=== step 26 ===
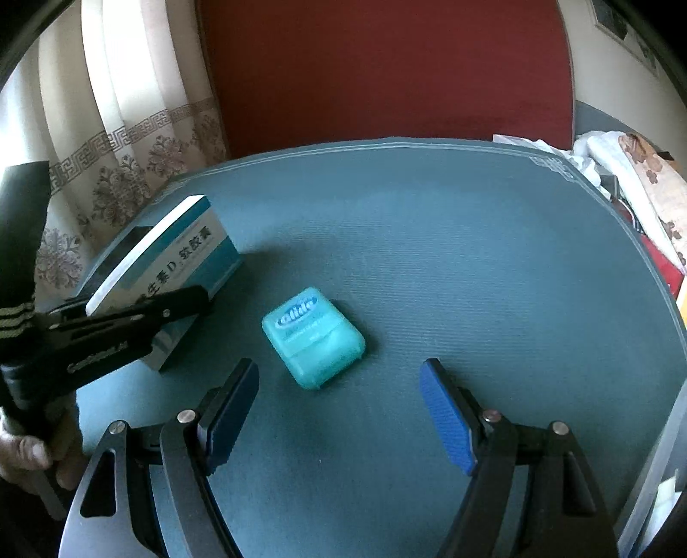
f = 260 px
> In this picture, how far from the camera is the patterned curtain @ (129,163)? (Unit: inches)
14.9
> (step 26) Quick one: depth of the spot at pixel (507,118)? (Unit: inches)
30.9
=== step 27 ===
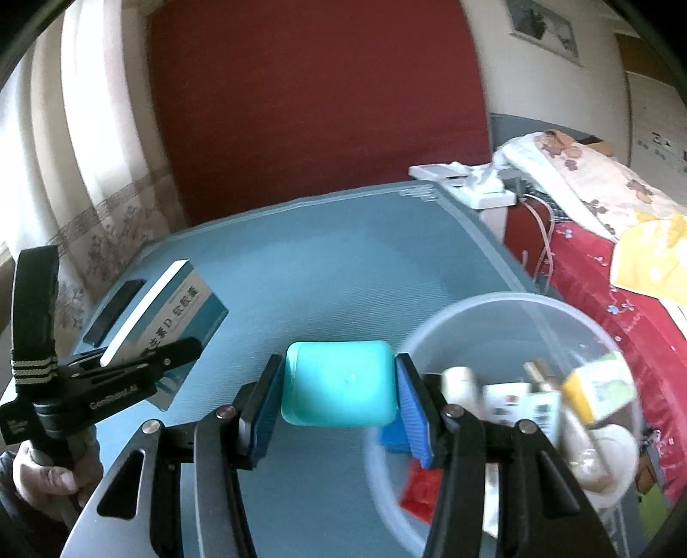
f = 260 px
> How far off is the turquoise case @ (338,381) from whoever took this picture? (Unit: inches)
4.4
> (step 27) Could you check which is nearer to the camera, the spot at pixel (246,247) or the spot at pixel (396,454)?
spot at pixel (396,454)
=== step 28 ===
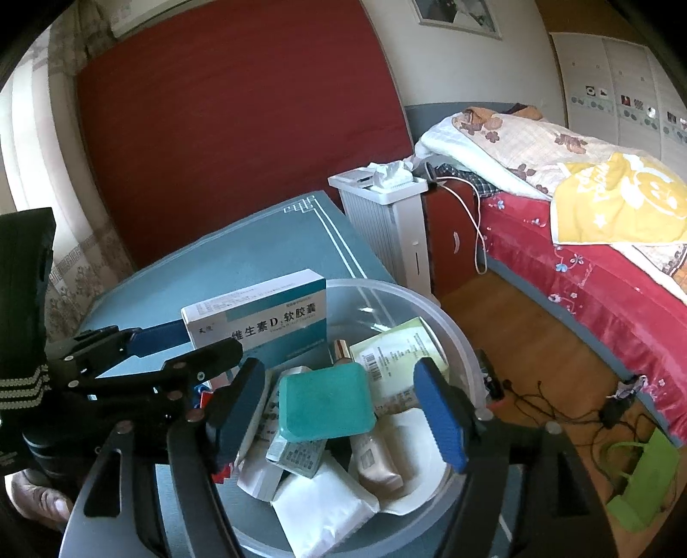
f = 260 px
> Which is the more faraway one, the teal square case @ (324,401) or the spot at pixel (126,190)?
spot at pixel (126,190)
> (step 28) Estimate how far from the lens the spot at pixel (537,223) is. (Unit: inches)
33.5
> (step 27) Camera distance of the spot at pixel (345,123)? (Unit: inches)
40.8
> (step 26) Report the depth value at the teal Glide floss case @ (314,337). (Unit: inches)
4.8
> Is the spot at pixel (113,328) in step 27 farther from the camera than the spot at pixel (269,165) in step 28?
No
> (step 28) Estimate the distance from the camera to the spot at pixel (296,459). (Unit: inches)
4.9
